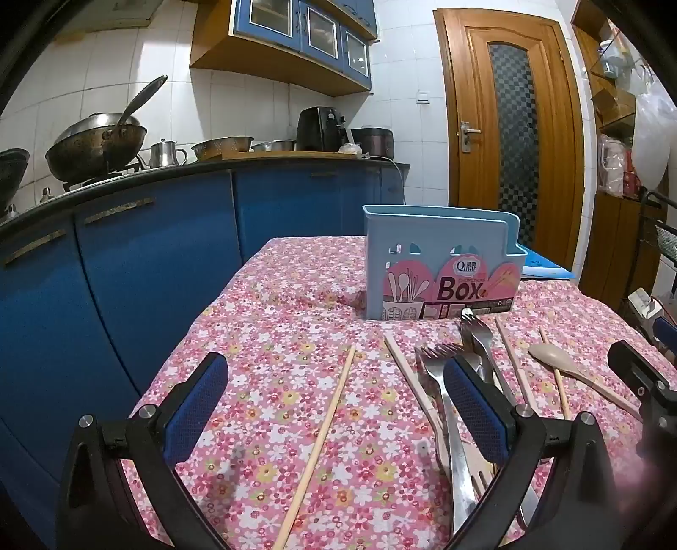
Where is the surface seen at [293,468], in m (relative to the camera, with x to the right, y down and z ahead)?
(-0.025, 0.107, 0.119)

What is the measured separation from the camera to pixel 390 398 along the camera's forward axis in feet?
0.554

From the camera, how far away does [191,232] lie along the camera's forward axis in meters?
0.496

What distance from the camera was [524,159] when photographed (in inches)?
41.52

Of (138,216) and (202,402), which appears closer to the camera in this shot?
(202,402)

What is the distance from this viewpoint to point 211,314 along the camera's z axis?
0.935 feet

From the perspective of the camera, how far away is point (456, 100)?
1079mm

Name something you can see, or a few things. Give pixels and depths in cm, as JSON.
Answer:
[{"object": "light blue utensil box", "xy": [440, 271], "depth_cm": 24.2}]

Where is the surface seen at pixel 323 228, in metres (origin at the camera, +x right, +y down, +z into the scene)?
(-0.049, -0.194, 0.917)

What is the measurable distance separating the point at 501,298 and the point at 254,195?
598 millimetres

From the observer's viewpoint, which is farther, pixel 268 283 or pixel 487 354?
pixel 268 283

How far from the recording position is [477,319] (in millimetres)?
233

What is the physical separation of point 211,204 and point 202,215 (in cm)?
3.5

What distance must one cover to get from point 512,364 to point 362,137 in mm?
1438

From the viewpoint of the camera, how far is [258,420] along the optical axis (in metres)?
0.152

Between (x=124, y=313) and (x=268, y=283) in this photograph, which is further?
(x=124, y=313)

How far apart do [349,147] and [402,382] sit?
101.0 cm

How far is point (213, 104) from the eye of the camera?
86.5cm
